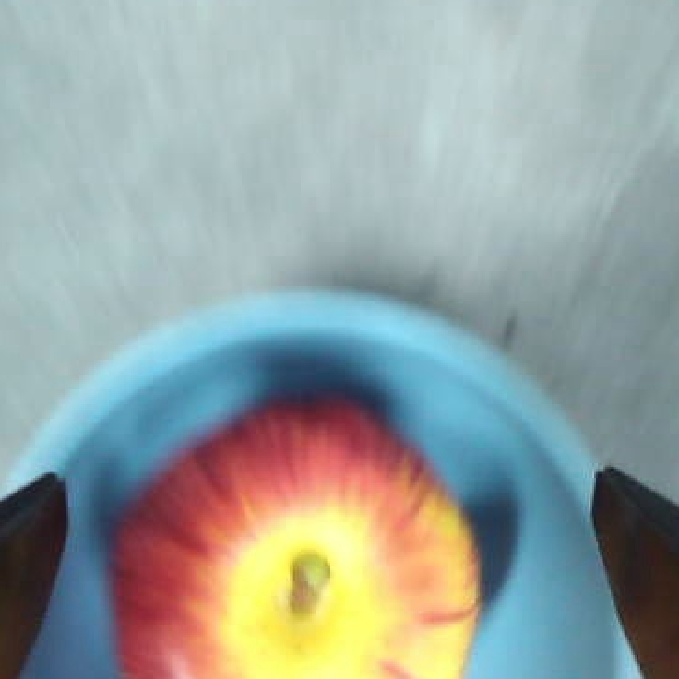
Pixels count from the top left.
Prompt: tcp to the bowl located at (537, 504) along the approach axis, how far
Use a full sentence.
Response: The along-axis distance from the fingertips to the bowl located at (537, 504) works out to 1.7 in.

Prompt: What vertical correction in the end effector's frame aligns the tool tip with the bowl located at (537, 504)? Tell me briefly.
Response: Shift 1.2 in down.

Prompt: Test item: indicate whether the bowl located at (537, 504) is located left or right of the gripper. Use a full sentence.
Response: Relative to my fingers, the bowl located at (537, 504) is on my right.

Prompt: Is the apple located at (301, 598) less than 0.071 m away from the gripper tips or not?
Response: yes

